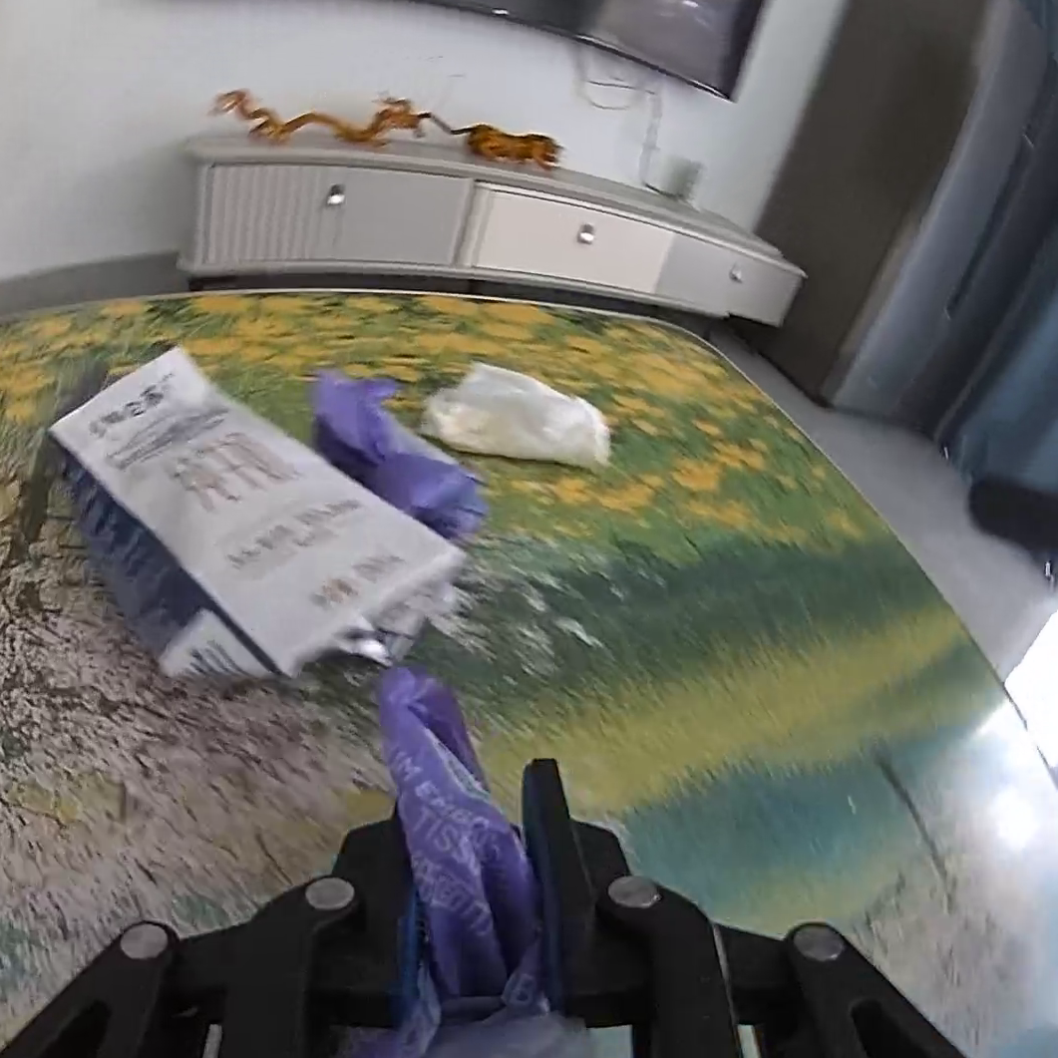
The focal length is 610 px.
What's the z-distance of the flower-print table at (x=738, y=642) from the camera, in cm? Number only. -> 19.2
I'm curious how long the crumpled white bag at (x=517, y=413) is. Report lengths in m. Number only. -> 0.075
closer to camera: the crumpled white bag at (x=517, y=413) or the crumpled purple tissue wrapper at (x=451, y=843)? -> crumpled purple tissue wrapper
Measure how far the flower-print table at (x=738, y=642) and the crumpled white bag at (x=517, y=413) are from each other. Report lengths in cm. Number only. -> 12.1
